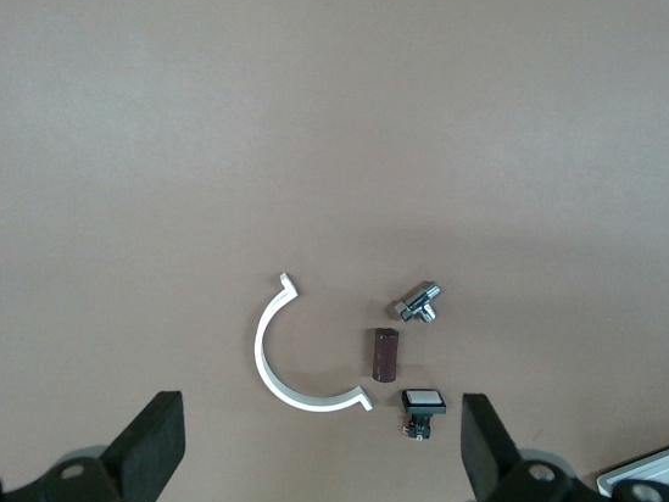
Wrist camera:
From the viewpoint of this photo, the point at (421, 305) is 572 mm away.
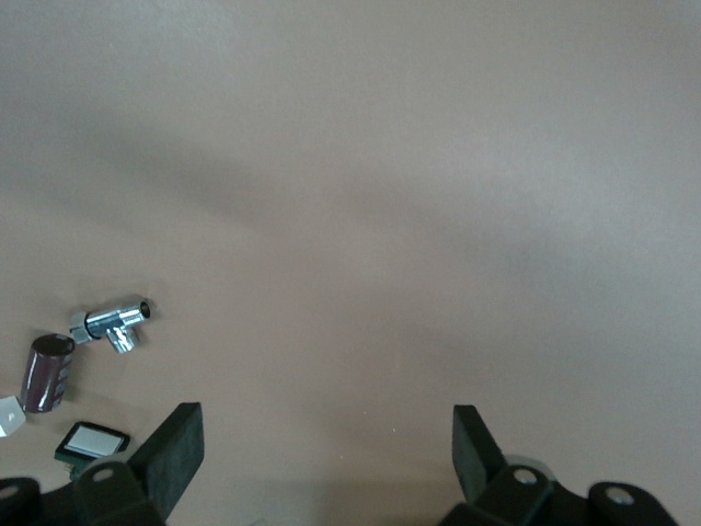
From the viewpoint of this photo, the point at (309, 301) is 358 mm away.
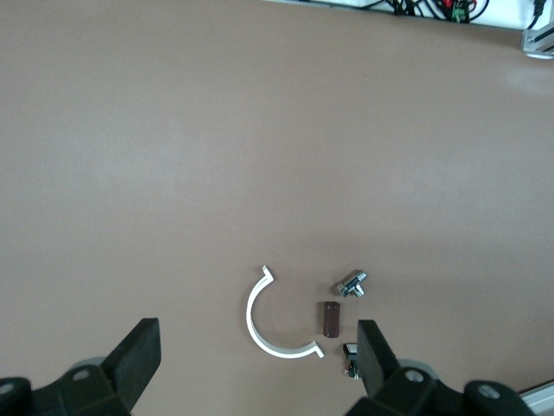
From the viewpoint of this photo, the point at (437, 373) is 661 mm away.
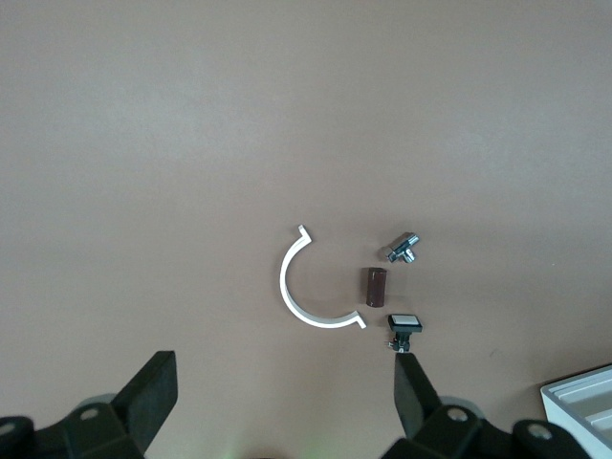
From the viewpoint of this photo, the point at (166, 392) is 143 mm away.
